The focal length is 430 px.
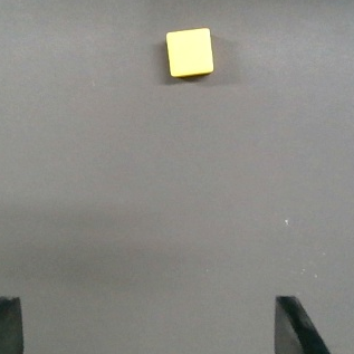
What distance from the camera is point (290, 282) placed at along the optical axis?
0.59 meters

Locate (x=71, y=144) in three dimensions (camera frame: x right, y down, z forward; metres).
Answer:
(-0.139, -0.043, 0.569)

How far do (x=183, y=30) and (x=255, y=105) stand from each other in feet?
0.43

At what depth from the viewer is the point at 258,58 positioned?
0.54 metres

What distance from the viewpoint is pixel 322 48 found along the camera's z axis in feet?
1.74

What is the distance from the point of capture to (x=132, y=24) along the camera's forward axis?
538 mm

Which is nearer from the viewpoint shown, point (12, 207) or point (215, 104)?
point (215, 104)

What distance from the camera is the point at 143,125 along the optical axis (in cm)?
56.0

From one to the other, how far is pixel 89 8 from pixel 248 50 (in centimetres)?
20.8

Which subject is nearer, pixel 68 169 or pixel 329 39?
pixel 329 39

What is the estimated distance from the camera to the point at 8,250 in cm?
60.1

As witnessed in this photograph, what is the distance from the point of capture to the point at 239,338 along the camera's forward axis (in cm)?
60.7

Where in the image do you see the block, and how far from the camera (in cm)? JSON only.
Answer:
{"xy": [190, 52], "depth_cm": 49.0}

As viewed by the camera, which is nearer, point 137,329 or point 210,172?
point 210,172

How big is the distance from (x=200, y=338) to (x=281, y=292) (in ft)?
0.42

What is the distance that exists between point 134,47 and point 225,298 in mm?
356

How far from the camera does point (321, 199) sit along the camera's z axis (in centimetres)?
56.5

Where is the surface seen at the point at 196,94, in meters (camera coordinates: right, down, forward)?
(0.024, -0.106, 0.549)
